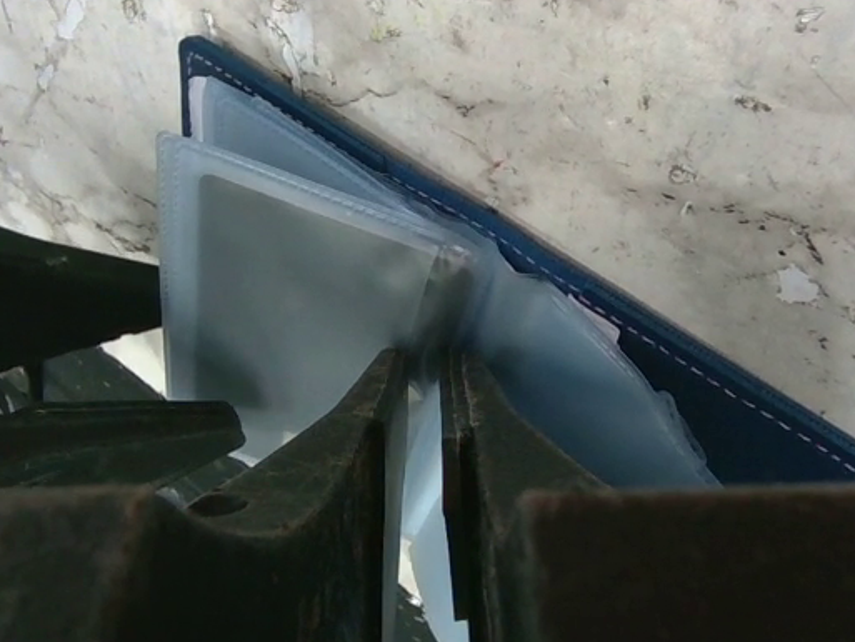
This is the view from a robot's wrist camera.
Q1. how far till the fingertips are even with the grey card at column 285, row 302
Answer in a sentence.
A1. The remaining forward travel before the fingers are even with the grey card at column 285, row 302 is 11 mm.

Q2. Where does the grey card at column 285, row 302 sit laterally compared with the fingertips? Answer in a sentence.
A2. To line the gripper up with the grey card at column 285, row 302, it needs to move 30 mm to the left.

